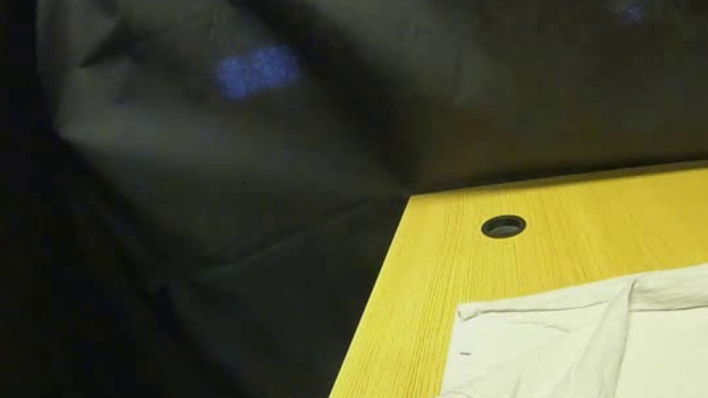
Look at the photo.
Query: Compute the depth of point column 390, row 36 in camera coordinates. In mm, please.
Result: 480
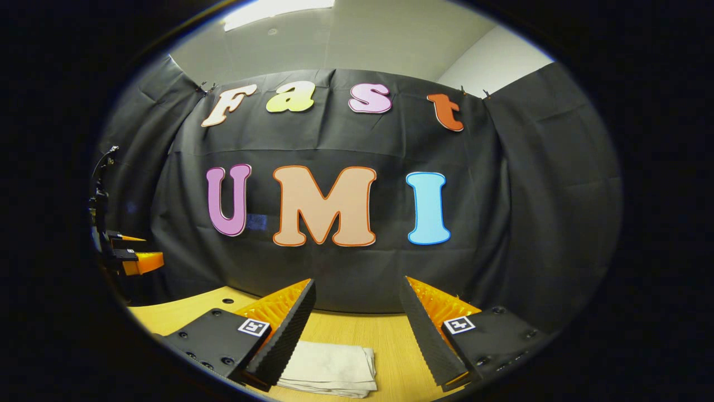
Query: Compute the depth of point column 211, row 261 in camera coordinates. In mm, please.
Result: 625
